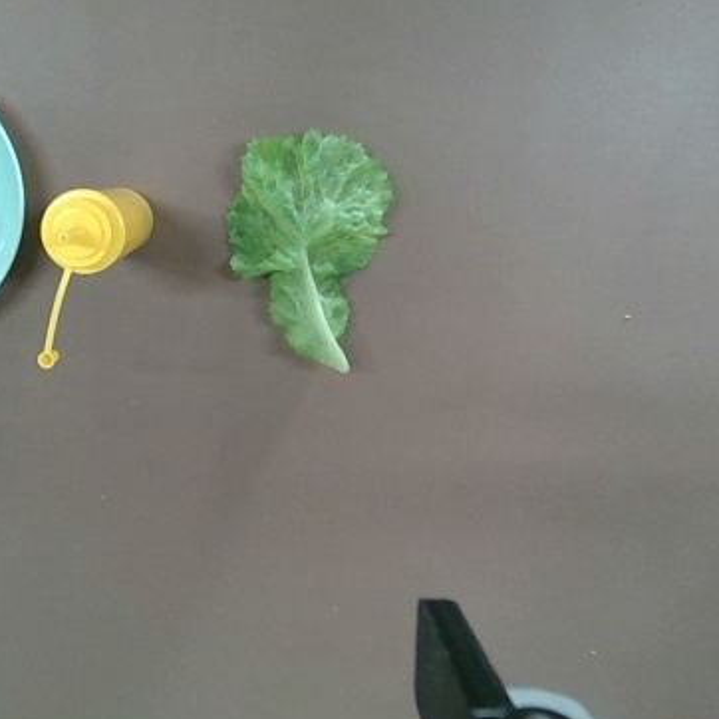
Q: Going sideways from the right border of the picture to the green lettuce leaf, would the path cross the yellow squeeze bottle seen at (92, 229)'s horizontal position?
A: no
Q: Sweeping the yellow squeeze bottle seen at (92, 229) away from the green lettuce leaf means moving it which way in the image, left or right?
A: left
